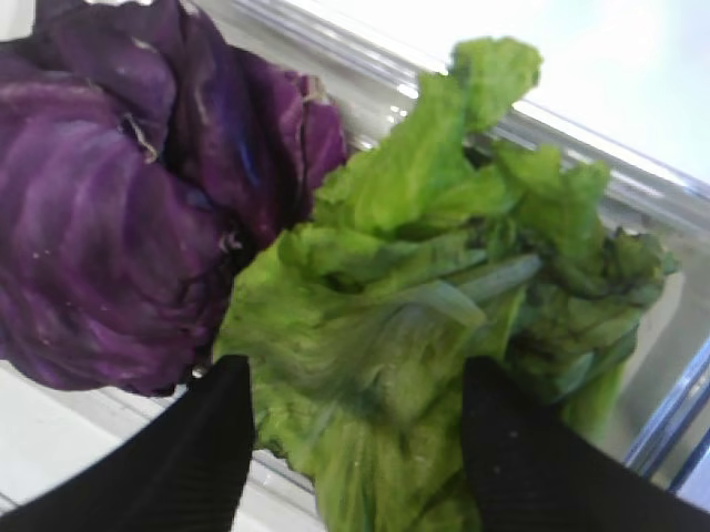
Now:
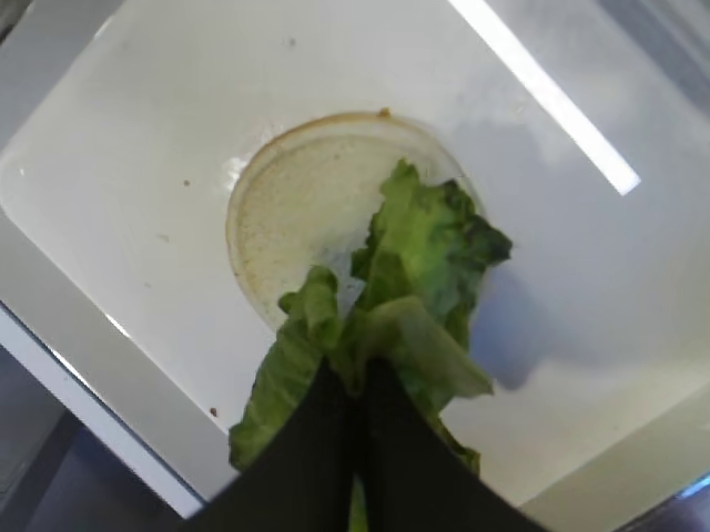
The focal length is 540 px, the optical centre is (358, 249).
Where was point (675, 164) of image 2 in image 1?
out of view
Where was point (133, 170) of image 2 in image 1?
out of view
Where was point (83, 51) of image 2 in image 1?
out of view
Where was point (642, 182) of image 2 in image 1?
out of view
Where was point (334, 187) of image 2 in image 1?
out of view
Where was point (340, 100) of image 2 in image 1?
out of view
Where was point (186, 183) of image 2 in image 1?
out of view
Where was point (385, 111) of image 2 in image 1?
out of view
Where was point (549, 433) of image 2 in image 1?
out of view
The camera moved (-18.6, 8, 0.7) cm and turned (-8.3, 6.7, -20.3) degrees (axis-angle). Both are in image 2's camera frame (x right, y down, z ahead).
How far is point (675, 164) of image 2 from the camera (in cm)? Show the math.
In image 1: out of view, so can't triangulate
Estimated depth ≈ 17.7 cm
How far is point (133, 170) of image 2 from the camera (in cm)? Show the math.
In image 1: out of view, so can't triangulate
Estimated depth ≈ 20.1 cm
